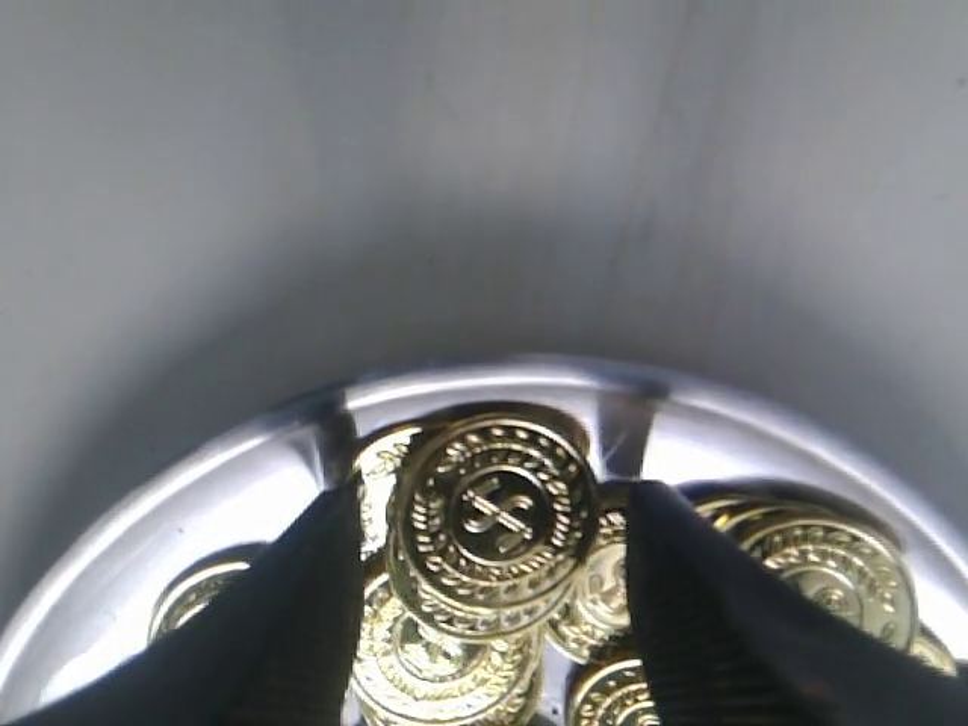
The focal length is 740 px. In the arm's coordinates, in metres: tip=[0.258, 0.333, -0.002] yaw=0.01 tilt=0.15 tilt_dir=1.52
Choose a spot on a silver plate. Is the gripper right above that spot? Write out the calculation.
Silver plate: pixel (660, 424)
Where the gripper would land: (489, 528)
Offset right in the picture ≈ 0.028 m
Offset up in the picture ≈ 0.017 m
Picture right, in the arm's axes = (cos(yaw), sin(yaw)) = (cos(0.01), sin(0.01)) = (1.000, 0.010)
Picture up, in the arm's axes = (-sin(yaw), cos(yaw)) = (-0.010, 1.000)
Move = offset right * picture right + offset up * picture up = 0.028 * (1.000, 0.010) + 0.017 * (-0.010, 1.000) = (0.028, 0.017) m
New position = tip + move = (0.258, 0.333) + (0.028, 0.017) = (0.286, 0.350) m
Length of the move = sqrt(0.028^2 + 0.017^2) = 0.033 m
Lined up (within 0.02 m)? 0.033 >= 0.02, so no
